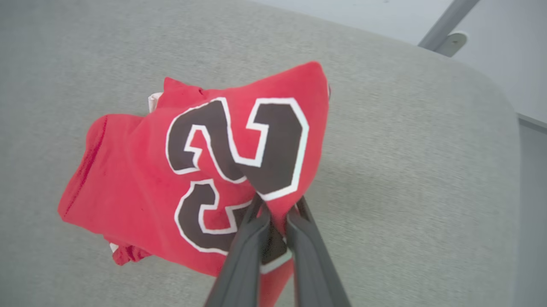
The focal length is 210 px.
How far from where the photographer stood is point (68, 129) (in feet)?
0.762

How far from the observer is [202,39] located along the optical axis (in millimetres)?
274

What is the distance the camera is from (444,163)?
24.2 centimetres

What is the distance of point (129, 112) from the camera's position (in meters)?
0.237

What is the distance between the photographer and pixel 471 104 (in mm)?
277

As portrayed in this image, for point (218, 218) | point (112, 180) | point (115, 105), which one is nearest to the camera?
point (218, 218)

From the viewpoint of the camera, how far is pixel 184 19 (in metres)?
0.285

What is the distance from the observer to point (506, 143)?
26.4cm

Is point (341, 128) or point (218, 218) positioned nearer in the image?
point (218, 218)

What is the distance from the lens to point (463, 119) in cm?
26.6

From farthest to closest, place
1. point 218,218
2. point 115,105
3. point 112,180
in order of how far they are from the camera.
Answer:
point 115,105 > point 112,180 > point 218,218

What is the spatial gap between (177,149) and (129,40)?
0.255 metres

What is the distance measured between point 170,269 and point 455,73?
43.6 cm

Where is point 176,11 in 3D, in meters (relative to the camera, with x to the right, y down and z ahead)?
(-0.136, -0.199, 0.290)

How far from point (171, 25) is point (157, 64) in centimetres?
6.6

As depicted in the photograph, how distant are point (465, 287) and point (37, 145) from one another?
0.492m

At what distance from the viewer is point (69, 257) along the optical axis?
0.206 m

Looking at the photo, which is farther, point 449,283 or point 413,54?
point 413,54

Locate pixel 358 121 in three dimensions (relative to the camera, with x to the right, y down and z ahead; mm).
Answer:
(101, -37, 248)

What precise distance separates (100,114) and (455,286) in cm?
42.7

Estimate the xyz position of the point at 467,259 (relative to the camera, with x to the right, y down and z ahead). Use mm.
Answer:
(207, 113, 214)

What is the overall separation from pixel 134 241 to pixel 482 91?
45.0 cm
